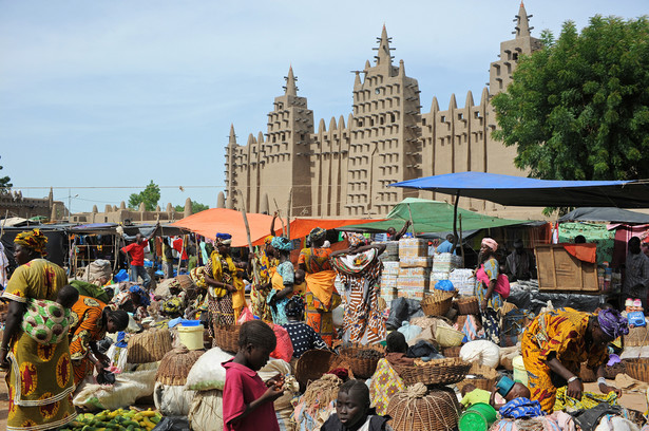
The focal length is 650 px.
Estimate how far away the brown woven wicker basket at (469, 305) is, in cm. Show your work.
Edge pixels: (456, 305), (479, 305)
True span ≈ 32.3 cm
Span in the image = 479 - 456 = 23 px
Depth = focal length * true span / span in the image = 650 * 32.3 / 23 = 912.8 cm
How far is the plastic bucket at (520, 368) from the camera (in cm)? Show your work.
Edge pixels: (518, 355), (520, 382)
True span ≈ 26.4 cm
Span in the image = sqrt((520 - 518)^2 + (382 - 355)^2) = 27 px
Depth = focal length * true span / span in the image = 650 * 26.4 / 27 = 635.6 cm
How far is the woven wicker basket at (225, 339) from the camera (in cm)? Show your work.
Edge pixels: (231, 324), (231, 353)
True span ≈ 24.1 cm
Span in the image = 353 - 324 = 29 px
Depth = focal length * true span / span in the image = 650 * 24.1 / 29 = 540.2 cm
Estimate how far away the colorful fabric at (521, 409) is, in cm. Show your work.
Edge pixels: (498, 412), (542, 411)
True span ≈ 26.7 cm
Span in the image = sqrt((542 - 498)^2 + (412 - 411)^2) = 44 px
Depth = focal length * true span / span in the image = 650 * 26.7 / 44 = 394.4 cm
